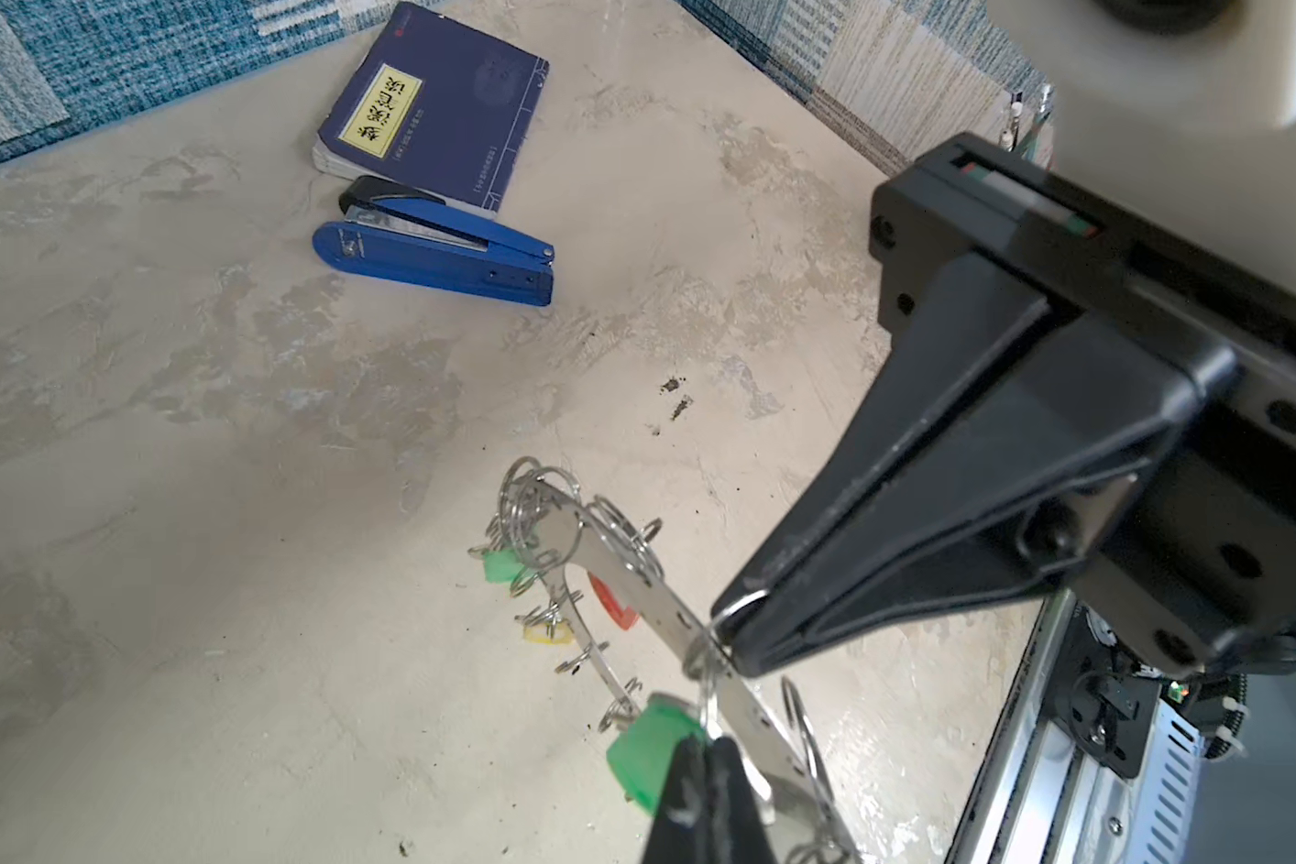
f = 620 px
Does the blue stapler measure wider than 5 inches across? No
